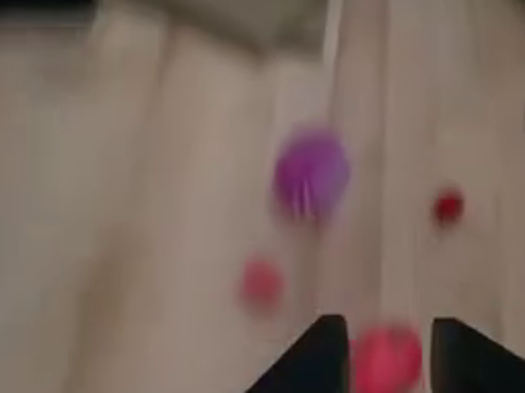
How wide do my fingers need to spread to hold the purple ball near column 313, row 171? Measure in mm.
Something like 50 mm.

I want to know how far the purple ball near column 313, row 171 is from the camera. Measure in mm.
It's roughly 451 mm from the lens.

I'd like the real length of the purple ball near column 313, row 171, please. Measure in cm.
About 7.3 cm.

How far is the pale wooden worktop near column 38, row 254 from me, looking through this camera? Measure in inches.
Somewhere near 16.3 in.

